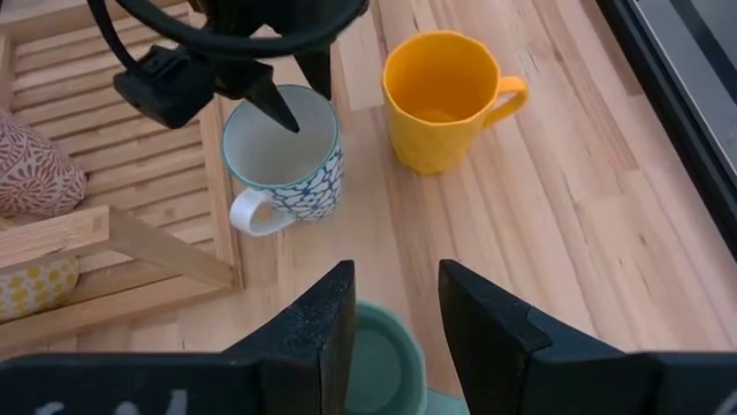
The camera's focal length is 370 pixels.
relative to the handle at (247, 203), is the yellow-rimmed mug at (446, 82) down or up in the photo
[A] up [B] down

[A]

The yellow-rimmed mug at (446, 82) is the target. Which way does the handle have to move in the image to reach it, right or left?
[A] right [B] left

[A]

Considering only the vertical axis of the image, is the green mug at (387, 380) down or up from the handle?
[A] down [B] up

[A]

